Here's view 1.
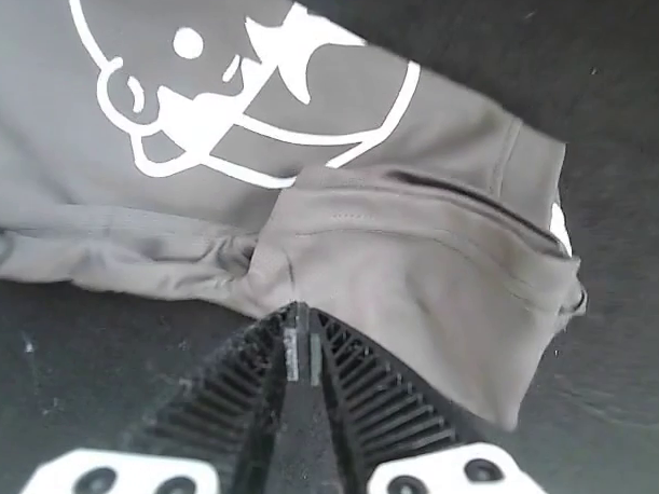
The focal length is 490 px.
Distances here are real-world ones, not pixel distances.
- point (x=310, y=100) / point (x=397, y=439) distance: 0.159 metres.
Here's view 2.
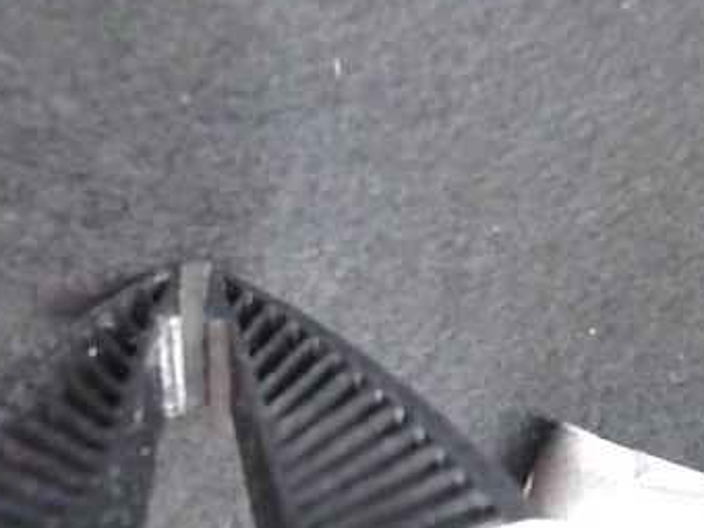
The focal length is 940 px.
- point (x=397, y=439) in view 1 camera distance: 0.088 metres.
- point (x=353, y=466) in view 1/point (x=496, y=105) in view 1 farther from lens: Point (x=496, y=105) in view 1.
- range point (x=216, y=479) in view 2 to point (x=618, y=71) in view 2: 0.095 metres.
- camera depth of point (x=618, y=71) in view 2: 0.157 metres.
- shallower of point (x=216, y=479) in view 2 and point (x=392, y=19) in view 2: Point (x=392, y=19) in view 2.
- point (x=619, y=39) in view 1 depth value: 0.222 metres.
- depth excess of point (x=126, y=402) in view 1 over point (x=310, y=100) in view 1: 0.043 metres.
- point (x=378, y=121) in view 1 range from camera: 0.213 metres.
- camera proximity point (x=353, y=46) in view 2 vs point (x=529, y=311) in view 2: Point (x=353, y=46) in view 2.
